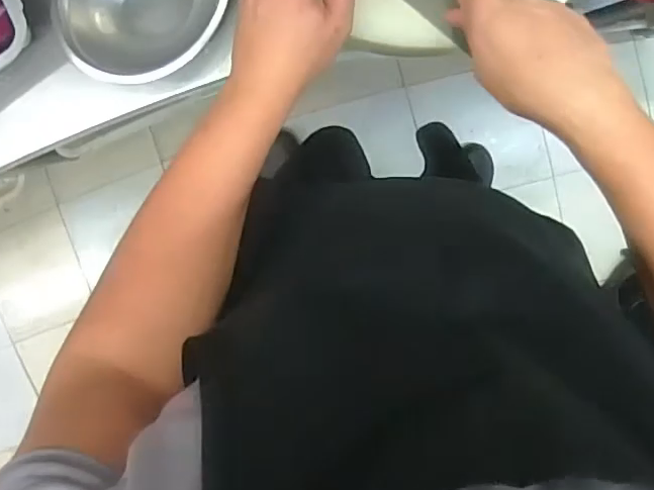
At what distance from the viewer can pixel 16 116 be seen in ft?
2.087

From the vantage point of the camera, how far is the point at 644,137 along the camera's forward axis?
1.078ft

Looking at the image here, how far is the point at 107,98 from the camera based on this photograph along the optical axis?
0.620 m

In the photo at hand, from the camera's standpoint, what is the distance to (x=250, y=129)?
1.440 feet

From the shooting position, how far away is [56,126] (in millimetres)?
637

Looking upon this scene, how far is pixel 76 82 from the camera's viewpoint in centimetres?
62.3

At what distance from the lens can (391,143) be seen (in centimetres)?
138.6
